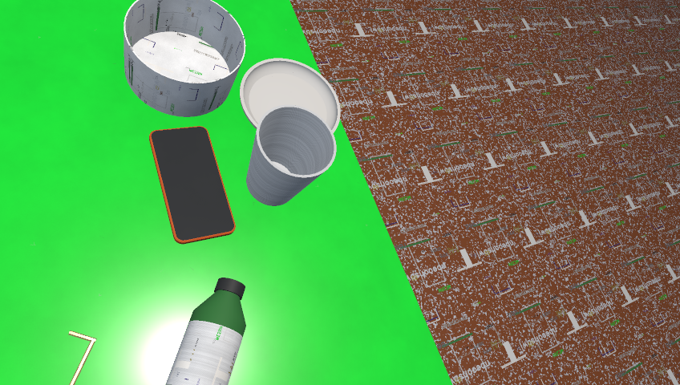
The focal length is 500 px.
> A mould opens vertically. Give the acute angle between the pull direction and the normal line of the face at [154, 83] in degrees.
88
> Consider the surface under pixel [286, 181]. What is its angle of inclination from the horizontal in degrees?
83
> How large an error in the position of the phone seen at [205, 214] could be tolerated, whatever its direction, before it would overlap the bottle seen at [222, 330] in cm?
5.7
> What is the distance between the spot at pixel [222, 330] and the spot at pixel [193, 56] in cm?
37.3
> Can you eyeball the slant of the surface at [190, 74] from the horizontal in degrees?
0
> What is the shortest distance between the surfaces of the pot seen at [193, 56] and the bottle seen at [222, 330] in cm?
21.7
